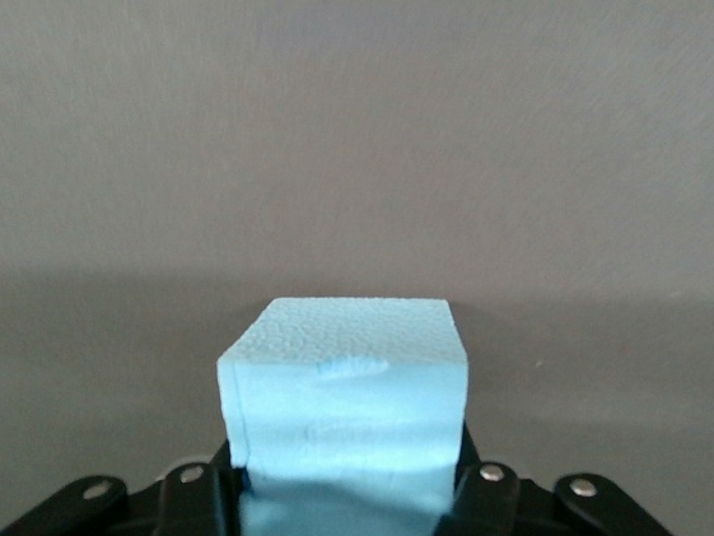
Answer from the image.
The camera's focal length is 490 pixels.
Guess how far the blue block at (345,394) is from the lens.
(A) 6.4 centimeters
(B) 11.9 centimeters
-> B
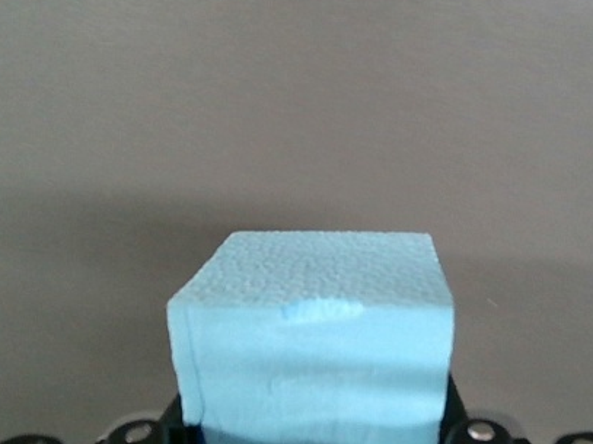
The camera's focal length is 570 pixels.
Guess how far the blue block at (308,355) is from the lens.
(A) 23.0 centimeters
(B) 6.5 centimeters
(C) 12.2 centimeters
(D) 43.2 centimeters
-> C
